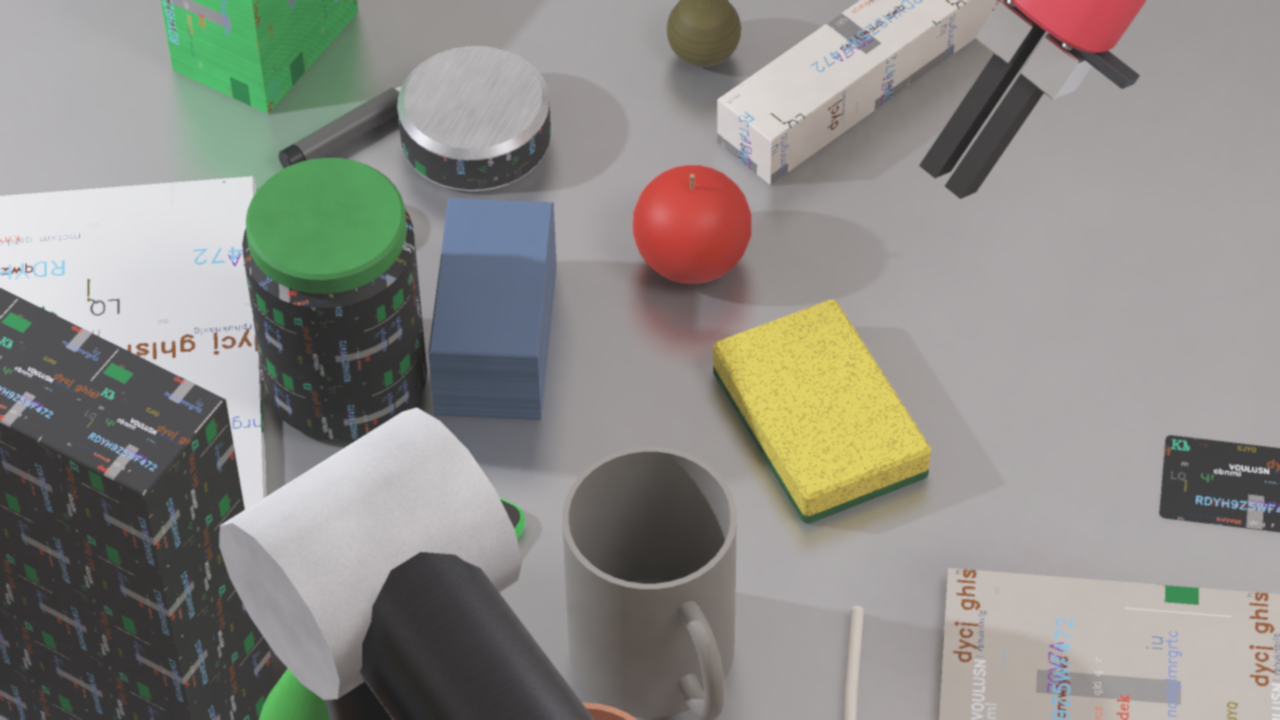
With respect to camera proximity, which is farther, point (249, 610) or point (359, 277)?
point (359, 277)

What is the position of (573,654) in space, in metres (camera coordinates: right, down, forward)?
(-0.033, 0.147, 1.747)

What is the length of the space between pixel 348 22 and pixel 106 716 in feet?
1.71

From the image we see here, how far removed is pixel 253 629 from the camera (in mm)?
1645

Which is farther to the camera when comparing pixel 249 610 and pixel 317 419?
pixel 317 419

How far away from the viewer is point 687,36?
6.511 feet

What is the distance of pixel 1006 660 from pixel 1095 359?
8.16 inches

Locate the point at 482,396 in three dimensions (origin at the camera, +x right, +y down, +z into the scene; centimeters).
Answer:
(-8.3, 1.9, 184.5)

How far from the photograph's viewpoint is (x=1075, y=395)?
1865 mm

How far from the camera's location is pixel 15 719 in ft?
5.72

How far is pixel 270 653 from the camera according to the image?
69.30 inches

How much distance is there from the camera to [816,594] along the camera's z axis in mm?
1788

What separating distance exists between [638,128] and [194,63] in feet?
0.84

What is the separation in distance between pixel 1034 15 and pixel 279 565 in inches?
26.23

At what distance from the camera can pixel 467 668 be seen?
1086 millimetres

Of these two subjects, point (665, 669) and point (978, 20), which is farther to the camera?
point (978, 20)

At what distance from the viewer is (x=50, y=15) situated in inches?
80.51
